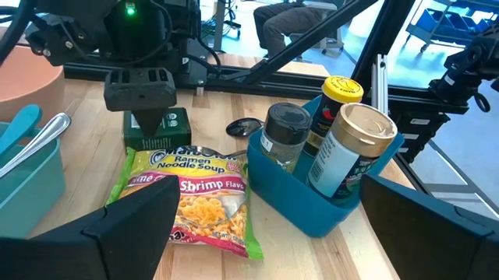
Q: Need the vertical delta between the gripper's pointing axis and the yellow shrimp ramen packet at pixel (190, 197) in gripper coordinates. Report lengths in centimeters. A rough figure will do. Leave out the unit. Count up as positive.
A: -7
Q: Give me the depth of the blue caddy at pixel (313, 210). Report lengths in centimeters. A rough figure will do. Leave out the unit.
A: 24
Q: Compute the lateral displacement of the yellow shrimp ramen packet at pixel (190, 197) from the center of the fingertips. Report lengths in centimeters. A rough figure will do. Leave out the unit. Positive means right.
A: -7
